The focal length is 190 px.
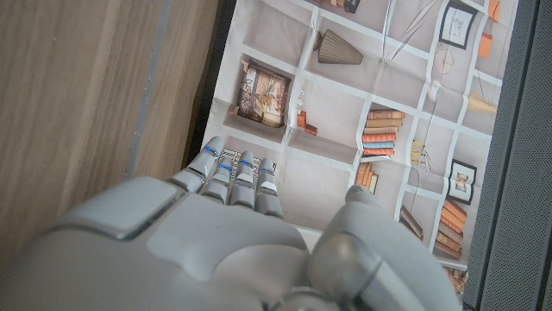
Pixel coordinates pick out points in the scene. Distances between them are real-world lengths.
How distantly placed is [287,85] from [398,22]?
1.147ft

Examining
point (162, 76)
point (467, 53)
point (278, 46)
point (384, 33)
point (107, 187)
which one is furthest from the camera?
point (467, 53)

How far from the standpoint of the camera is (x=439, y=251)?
0.561 m

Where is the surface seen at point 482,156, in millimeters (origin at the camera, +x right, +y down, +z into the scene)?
(636, -9, 578)

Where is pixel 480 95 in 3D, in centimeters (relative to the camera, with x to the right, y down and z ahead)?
(61.8, -17.7, 56.7)

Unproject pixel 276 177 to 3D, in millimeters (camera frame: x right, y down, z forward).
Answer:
(10, 39, 462)

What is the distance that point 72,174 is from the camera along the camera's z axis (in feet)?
0.507

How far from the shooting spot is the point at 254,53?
45.6 centimetres

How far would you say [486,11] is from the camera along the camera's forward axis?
552 mm

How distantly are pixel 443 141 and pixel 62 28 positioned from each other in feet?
2.515

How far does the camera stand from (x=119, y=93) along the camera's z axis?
189 mm

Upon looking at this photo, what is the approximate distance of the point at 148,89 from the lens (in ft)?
0.784

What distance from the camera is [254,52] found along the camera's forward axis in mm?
455

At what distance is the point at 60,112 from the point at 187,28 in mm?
242

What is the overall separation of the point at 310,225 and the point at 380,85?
39.1 centimetres

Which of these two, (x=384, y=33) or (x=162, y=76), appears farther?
(x=384, y=33)

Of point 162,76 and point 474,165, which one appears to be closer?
point 162,76

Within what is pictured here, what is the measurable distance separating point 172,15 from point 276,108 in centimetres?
26.0

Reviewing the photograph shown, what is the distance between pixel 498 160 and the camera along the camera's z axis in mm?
1075

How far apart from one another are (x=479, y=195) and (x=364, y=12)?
1.975 ft

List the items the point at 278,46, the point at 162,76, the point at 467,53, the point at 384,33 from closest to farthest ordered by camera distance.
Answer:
the point at 162,76 → the point at 278,46 → the point at 384,33 → the point at 467,53

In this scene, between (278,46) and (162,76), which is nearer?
(162,76)

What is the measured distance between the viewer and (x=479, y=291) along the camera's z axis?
3.421 ft
